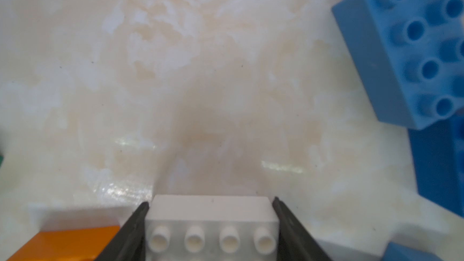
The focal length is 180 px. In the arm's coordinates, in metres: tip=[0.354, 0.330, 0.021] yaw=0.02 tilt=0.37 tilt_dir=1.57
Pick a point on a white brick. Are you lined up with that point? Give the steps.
White brick: at (211, 225)
Where the gripper would land: (212, 216)
Error right in the image ≈ -0.001 m
Error up in the image ≈ 0.008 m, ignoring height (the point only appears below the landing spot because of the viewpoint)
Image right, in the arm's axes = (cos(yaw), sin(yaw)) = (cos(0.02), sin(0.02)) = (1.000, 0.020)
Image up, in the arm's axes = (-sin(yaw), cos(yaw)) = (-0.020, 1.000)
Move = error right × image right + error up × image up = -0.001 × (1.000, 0.020) + 0.008 × (-0.020, 1.000) = (-0.001, 0.008) m
Goal = tip + move = (0.354, 0.330) + (-0.001, 0.008) = (0.353, 0.338) m
Distance to move = √((-0.001)² + 0.008²) = 0.008 m
Lined up (within 0.02 m)? 0.008 < 0.02, so yes
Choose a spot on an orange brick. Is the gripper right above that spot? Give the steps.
Orange brick: at (63, 252)
Where the gripper would land: (212, 216)
Error right in the image ≈ -0.073 m
Error up in the image ≈ -0.013 m
Image right, in the arm's axes = (cos(yaw), sin(yaw)) = (cos(0.02), sin(0.02)) = (1.000, 0.020)
Image up, in the arm's axes = (-sin(yaw), cos(yaw)) = (-0.020, 1.000)
Move = error right × image right + error up × image up = -0.073 × (1.000, 0.020) + (-0.013) × (-0.020, 1.000) = (-0.073, -0.014) m
Goal = tip + move = (0.354, 0.330) + (-0.073, -0.014) = (0.281, 0.316) m
Distance to move = √((-0.073)² + (-0.014)²) = 0.074 m
Lined up (within 0.02 m)? 0.074 ≥ 0.02, so no
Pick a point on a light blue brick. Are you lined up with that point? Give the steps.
Light blue brick: at (410, 47)
Where the gripper would land: (212, 216)
Error right in the image ≈ 0.084 m
Error up in the image ≈ 0.078 m
Image right, in the arm's axes = (cos(yaw), sin(yaw)) = (cos(0.02), sin(0.02)) = (1.000, 0.020)
Image up, in the arm's axes = (-sin(yaw), cos(yaw)) = (-0.020, 1.000)
Move = error right × image right + error up × image up = 0.084 × (1.000, 0.020) + 0.078 × (-0.020, 1.000) = (0.082, 0.080) m
Goal = tip + move = (0.354, 0.330) + (0.082, 0.080) = (0.436, 0.410) m
Distance to move = √(0.082² + 0.080²) = 0.115 m
Lined up (within 0.02 m)? 0.115 ≥ 0.02, so no
